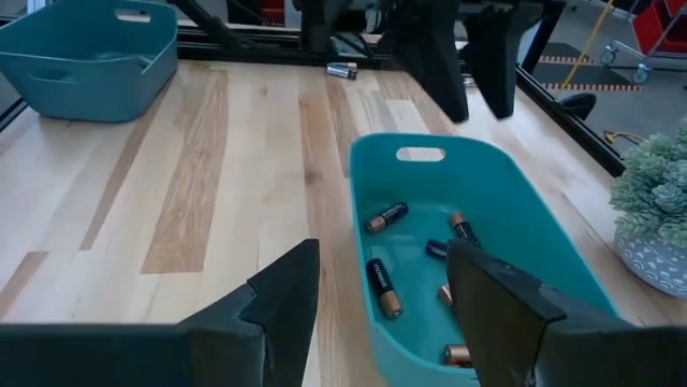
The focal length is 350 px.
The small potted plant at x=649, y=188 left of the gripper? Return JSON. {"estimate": false}
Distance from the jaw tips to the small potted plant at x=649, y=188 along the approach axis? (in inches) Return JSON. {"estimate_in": 7.4}
